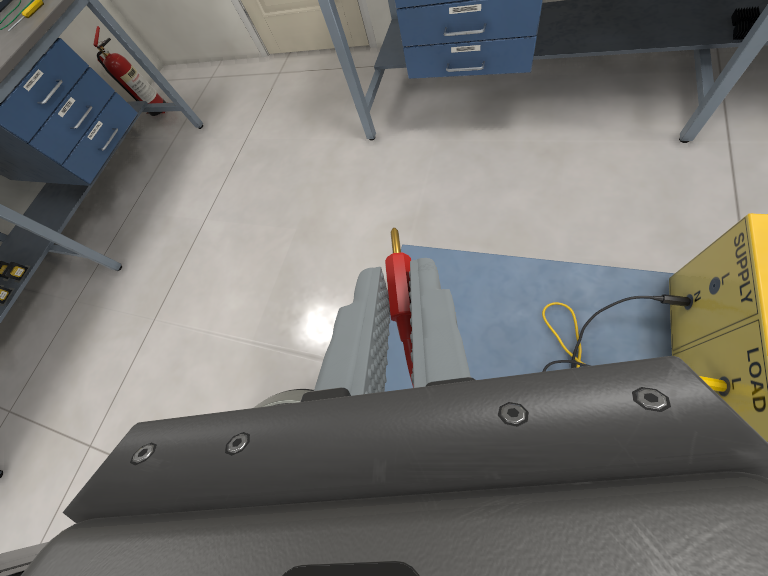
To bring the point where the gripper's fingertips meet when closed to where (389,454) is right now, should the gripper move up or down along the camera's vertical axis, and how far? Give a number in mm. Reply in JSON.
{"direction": "down", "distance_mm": 30}

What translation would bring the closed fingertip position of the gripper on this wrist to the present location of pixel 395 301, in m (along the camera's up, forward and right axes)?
(-0.008, -0.008, -0.002)

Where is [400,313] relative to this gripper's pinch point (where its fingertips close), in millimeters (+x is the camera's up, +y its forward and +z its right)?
(-13, -11, 0)

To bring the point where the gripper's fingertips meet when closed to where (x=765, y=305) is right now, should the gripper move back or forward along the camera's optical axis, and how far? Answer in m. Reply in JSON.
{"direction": "forward", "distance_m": 0.177}

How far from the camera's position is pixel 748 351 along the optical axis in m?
0.34

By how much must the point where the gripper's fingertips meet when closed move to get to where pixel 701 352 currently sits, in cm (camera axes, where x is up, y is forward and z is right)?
(-8.1, 25.9, 38.0)

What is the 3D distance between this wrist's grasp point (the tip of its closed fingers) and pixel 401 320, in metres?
0.02

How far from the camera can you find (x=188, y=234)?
190.6 cm

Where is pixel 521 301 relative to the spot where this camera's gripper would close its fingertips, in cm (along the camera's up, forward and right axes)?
(-2.5, 40.5, 22.0)

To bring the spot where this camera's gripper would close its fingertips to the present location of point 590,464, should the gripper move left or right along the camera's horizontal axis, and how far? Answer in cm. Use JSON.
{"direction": "right", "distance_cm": 2.1}

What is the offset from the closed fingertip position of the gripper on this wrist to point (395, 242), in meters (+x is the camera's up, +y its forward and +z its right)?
(0.019, 0.008, -0.002)

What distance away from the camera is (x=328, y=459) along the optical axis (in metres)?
0.06

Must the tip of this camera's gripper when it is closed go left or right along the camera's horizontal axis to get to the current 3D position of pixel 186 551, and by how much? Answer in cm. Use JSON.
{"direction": "left", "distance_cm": 3.5}

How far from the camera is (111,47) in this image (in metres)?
2.40

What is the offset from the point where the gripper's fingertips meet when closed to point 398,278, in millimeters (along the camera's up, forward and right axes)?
(2, -4, -1)

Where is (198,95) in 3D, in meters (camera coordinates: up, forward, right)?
(1.402, 2.458, -1.351)

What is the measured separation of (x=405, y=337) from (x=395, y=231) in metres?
0.05

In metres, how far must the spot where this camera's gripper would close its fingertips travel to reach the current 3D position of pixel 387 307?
0.01
